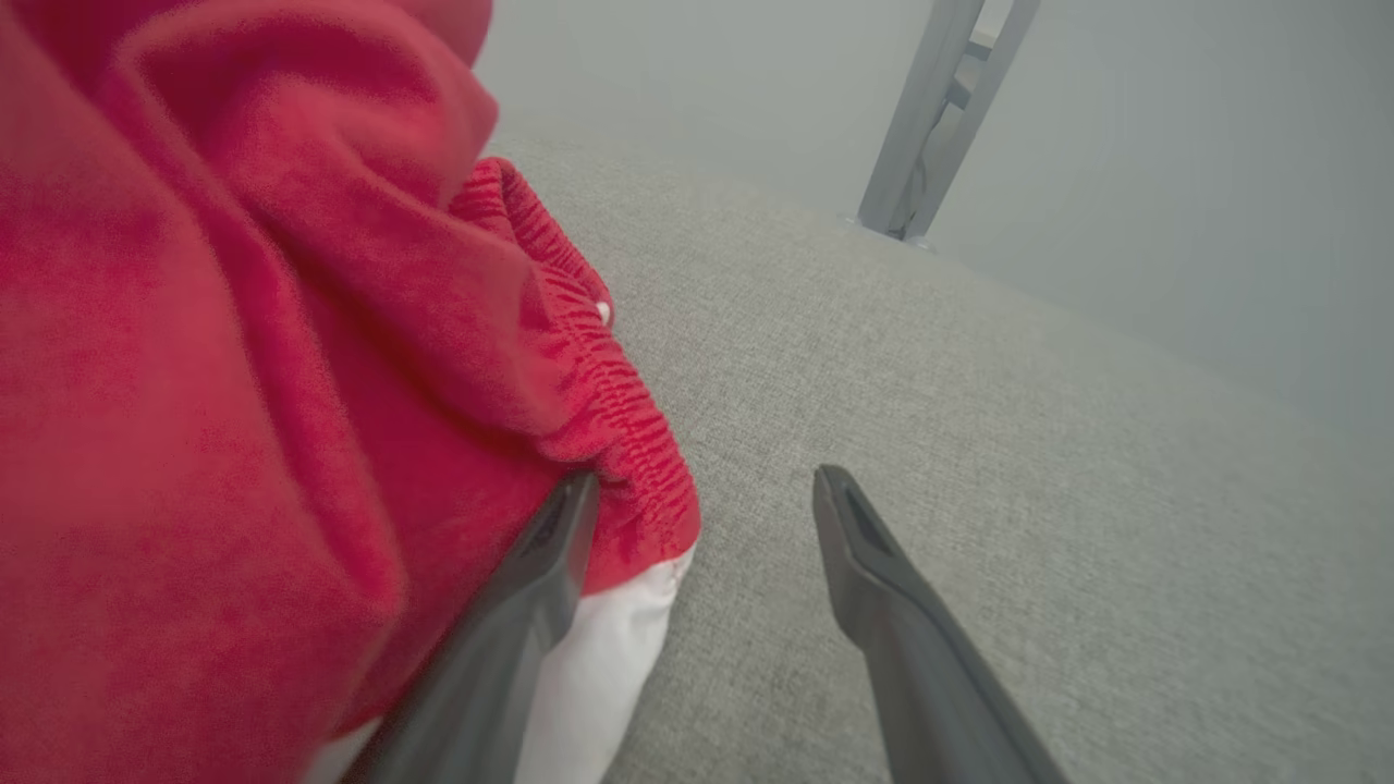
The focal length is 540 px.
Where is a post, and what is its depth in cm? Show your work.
Pixel: (926, 120)
Endpoints: (903, 89), (979, 127)
Apparent span = √((979 - 903)² + (127 - 89)²) = 85 px
True span ≈ 7.4 cm
Depth = focal length × true span / apparent span = 540 × 7.4 / 85 = 47.0 cm
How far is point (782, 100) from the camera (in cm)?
52.2
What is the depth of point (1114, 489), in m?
0.174
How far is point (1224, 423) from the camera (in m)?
0.220
